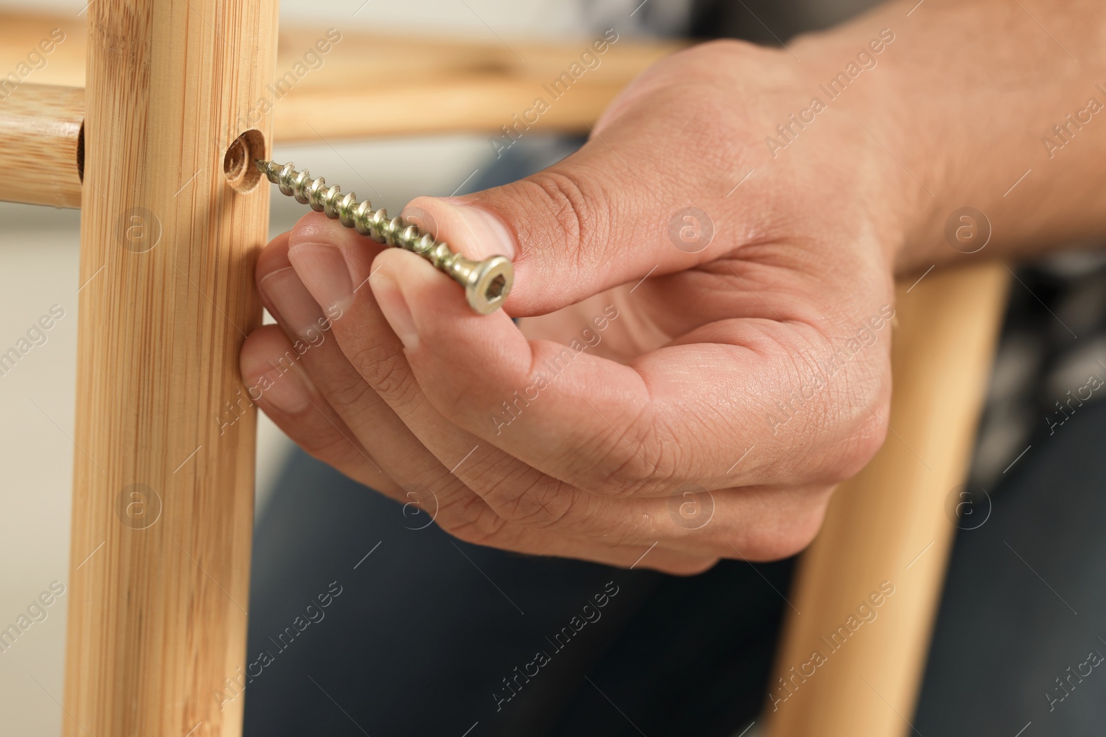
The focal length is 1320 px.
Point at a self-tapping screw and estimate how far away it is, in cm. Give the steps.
Location: (398, 234)
Edges: (254, 161), (509, 292)
Size in the image = √((509 − 254)² + (292 − 161)²) = 287 px
Real size ≈ 4.3 cm
Distance = focal length × real size / size in the image = 1320 × 4.3 / 287 = 19.8 cm
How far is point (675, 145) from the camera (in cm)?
25.7
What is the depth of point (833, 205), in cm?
27.6
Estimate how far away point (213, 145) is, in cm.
21.1
